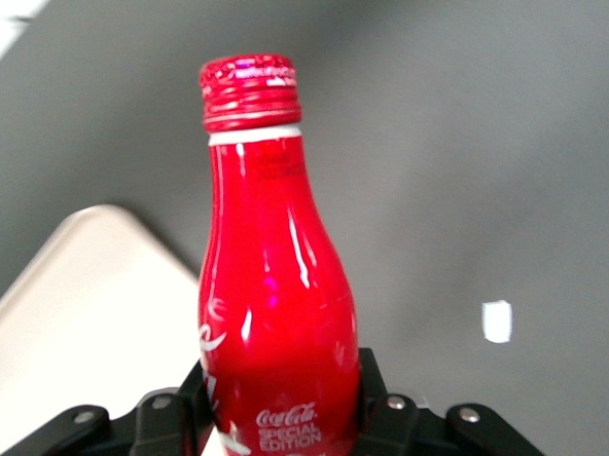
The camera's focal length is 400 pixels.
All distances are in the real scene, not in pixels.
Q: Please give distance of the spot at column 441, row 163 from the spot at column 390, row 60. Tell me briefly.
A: Estimated: 8.8 cm.
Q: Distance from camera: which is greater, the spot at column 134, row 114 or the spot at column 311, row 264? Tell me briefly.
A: The spot at column 134, row 114 is farther.
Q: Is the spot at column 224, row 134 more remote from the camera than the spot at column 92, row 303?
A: No
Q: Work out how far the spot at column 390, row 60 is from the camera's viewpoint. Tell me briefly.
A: Roughly 30.0 cm.
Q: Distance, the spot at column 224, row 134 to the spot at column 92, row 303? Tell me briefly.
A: Straight line: 29.0 cm.
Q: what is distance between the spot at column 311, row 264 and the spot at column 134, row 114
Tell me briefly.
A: approx 27.5 cm
